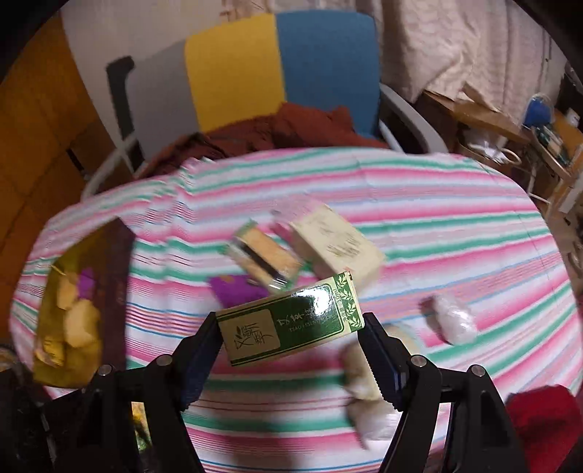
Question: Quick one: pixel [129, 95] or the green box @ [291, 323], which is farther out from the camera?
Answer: Pixel [129, 95] is the more distant one.

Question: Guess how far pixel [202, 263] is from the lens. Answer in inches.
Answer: Pixel [202, 263] sits about 11.5 inches away.

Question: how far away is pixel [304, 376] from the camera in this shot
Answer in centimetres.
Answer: 20.3 centimetres from the camera.

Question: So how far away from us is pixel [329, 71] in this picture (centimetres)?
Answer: Looks like 61.2 centimetres.

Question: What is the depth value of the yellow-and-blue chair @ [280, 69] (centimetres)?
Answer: I'd say 61.8 centimetres.

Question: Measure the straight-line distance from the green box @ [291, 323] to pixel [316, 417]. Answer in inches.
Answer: Roughly 5.9 inches in a straight line.

